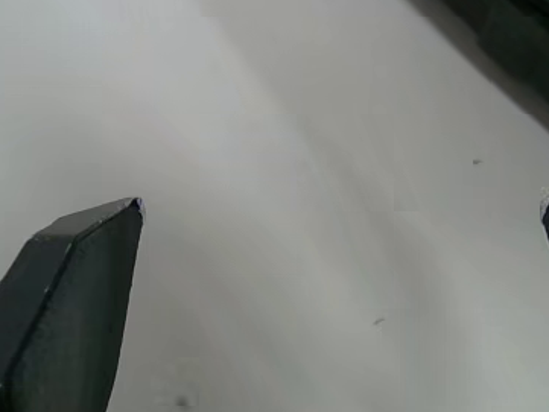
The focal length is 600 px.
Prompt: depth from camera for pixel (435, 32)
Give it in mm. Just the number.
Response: 172

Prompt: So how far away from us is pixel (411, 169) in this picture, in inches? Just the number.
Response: 6.0

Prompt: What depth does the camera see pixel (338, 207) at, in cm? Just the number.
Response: 14.7

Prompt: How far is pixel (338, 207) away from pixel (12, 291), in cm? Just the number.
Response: 9.1

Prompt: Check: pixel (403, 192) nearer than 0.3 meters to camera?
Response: Yes

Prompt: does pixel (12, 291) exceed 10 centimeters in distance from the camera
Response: No

